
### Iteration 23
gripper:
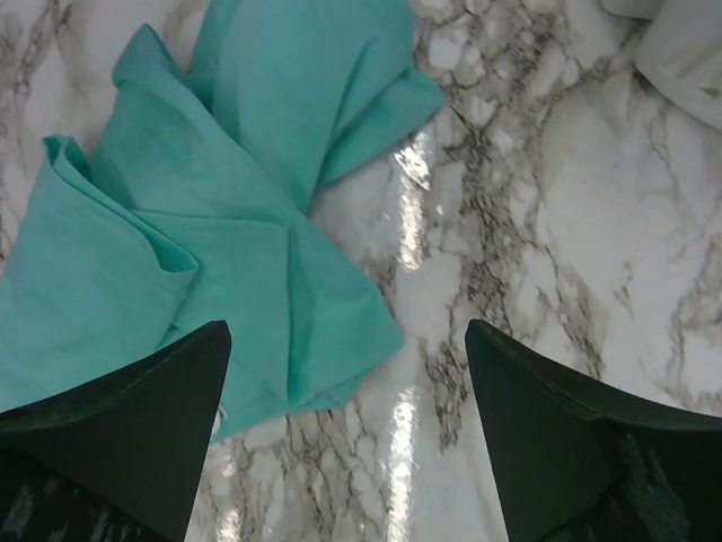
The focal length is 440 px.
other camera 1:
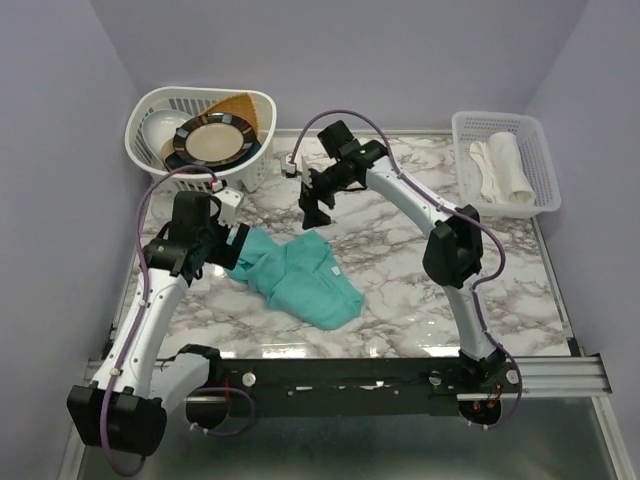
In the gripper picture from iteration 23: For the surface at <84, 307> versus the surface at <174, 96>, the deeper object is the surface at <84, 307>.

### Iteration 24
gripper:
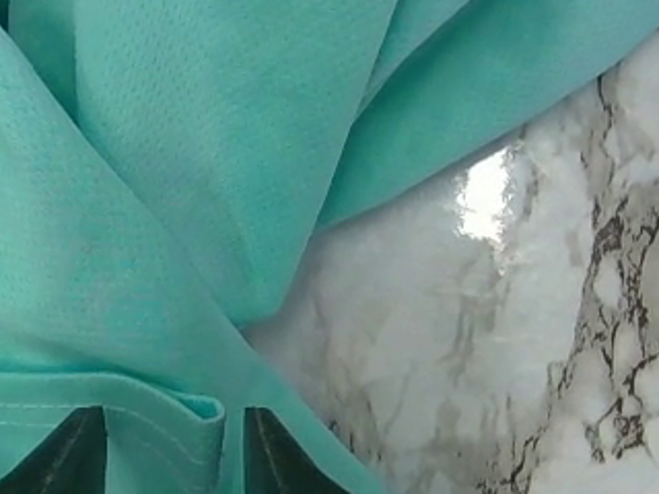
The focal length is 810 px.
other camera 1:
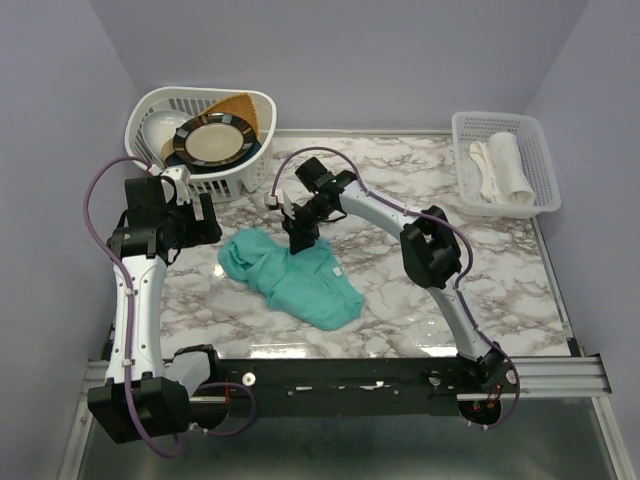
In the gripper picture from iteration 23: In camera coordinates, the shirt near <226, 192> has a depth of 22.9cm.
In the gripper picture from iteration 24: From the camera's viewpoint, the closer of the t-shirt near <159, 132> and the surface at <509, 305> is the t-shirt near <159, 132>.
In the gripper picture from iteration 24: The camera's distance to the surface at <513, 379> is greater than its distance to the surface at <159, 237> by 4.8cm.
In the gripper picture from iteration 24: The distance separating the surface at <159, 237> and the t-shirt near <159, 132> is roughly 1.8cm.
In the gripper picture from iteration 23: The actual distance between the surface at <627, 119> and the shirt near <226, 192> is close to 25.1cm.
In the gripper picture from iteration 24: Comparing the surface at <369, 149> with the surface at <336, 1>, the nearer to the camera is the surface at <336, 1>.
